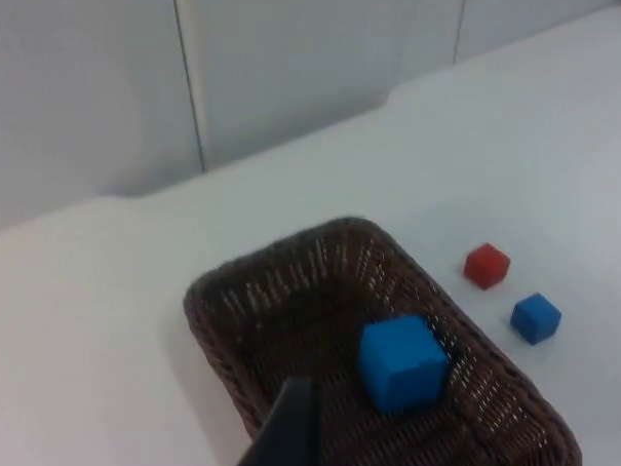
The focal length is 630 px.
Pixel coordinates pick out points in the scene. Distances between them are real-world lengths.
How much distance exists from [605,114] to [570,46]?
197 mm

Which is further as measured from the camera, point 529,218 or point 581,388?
point 529,218

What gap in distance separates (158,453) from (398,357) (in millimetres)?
199

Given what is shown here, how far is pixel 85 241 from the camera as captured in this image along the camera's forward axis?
664 mm

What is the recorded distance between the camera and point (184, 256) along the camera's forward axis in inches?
25.45

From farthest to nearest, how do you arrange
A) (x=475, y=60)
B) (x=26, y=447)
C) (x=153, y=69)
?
(x=475, y=60), (x=153, y=69), (x=26, y=447)

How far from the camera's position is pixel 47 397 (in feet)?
1.72

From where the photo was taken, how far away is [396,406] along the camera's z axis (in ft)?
1.62

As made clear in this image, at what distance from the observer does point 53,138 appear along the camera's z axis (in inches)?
25.37

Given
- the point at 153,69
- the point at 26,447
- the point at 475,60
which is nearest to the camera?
the point at 26,447

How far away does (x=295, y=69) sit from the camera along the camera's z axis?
76.2 cm

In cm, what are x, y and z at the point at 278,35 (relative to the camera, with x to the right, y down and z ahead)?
(-3.6, -22.3, 71.8)

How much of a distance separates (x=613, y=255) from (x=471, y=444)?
266 mm

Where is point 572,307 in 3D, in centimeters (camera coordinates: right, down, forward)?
(23.6, 6.7, 57.1)

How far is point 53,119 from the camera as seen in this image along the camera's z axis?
2.082ft

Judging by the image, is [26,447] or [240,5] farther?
[240,5]

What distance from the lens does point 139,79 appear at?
0.66 m

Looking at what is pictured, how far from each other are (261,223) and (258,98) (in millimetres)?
166

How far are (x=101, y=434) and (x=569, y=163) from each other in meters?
0.58

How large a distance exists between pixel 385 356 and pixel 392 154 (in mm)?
357

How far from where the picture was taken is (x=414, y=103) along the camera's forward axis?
0.86 m

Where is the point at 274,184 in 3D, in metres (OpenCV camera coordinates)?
(-0.042, -0.057, 0.734)
